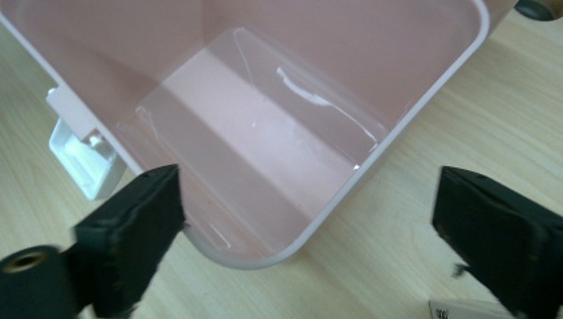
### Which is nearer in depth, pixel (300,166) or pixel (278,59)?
pixel (300,166)

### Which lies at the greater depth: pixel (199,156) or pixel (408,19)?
pixel (199,156)

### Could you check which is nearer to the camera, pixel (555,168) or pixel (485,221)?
pixel (485,221)

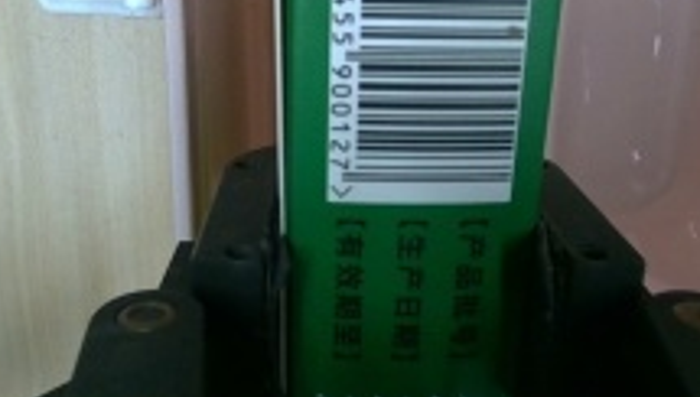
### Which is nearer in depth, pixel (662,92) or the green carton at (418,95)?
the green carton at (418,95)

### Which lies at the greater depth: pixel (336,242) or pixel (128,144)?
pixel (128,144)

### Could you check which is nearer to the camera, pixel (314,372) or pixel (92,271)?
pixel (314,372)

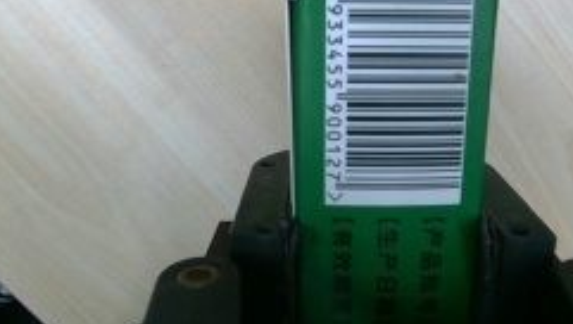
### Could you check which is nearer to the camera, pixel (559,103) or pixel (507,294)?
pixel (507,294)

